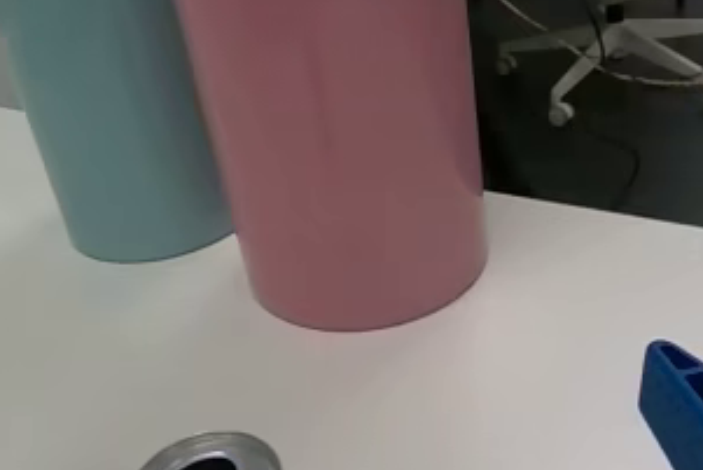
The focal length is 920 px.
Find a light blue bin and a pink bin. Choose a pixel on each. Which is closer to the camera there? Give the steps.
Light blue bin: at (96, 57), depth ≈ 55.4 cm
Pink bin: at (335, 78), depth ≈ 44.2 cm
Comparison: 44.2 < 55.4
Closer to the camera: pink bin
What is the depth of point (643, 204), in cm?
207.4
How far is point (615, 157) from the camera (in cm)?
227.8
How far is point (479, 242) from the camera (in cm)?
53.4
